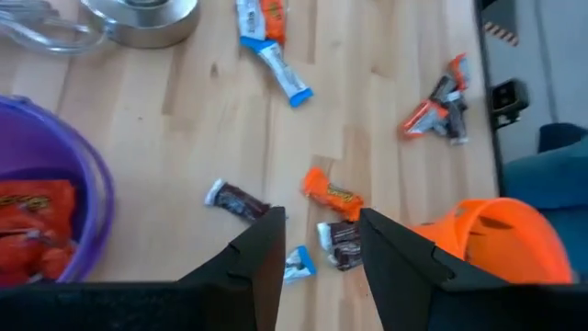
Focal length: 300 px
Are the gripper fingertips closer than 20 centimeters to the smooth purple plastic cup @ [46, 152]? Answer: no
